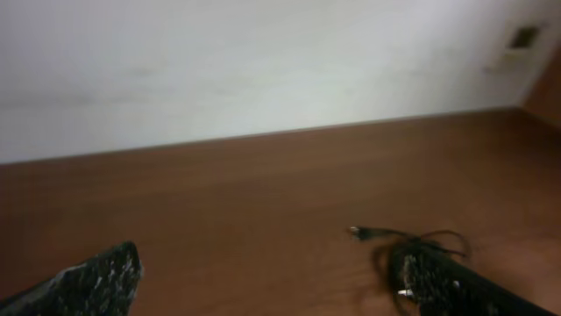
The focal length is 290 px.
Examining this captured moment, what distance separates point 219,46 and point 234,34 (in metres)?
0.037

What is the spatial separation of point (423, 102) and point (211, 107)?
22.88 inches

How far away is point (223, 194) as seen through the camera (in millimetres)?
538

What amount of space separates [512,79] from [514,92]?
0.065 meters

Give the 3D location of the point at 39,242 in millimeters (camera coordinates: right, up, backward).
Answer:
(-371, -129, -433)

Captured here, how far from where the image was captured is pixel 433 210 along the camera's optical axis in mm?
540

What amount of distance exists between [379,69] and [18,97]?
0.739m

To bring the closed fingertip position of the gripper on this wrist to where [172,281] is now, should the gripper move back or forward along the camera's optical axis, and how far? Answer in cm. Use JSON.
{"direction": "forward", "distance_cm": 30.4}

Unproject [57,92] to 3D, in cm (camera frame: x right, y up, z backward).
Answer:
(-41.0, 12.1, -51.5)

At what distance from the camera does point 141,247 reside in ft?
1.440

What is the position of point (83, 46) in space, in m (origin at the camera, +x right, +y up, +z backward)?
(-0.340, 0.192, -0.485)

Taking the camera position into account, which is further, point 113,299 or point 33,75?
point 33,75

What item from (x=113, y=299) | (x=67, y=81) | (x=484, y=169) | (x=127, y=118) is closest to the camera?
(x=113, y=299)

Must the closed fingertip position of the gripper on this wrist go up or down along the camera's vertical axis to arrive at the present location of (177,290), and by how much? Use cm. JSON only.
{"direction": "down", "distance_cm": 14.7}

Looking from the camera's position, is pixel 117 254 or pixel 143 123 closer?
pixel 117 254

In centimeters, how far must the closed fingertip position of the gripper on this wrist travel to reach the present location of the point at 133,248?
4.7

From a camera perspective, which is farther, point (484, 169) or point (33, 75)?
point (484, 169)

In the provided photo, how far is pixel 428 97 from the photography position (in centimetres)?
79.2

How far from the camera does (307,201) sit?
53.8 centimetres

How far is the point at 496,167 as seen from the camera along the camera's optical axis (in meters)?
0.663

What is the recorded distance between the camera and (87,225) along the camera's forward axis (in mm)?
463

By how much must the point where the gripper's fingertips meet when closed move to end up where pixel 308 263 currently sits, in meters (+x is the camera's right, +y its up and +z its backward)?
(0.042, -0.127, -0.341)

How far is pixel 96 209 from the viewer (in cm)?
49.0

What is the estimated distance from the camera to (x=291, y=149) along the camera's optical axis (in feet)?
2.173

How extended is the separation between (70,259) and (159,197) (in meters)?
0.158

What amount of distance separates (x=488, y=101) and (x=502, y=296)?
3.368 ft

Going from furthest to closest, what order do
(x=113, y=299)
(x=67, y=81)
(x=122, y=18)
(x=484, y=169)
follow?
(x=484, y=169) > (x=67, y=81) > (x=122, y=18) > (x=113, y=299)
